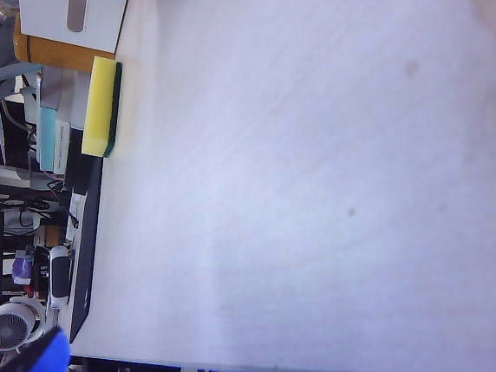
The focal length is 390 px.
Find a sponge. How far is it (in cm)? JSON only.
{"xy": [102, 110], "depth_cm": 45.6}
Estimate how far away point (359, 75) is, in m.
0.068
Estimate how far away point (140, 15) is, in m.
0.365
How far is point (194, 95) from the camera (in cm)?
16.4
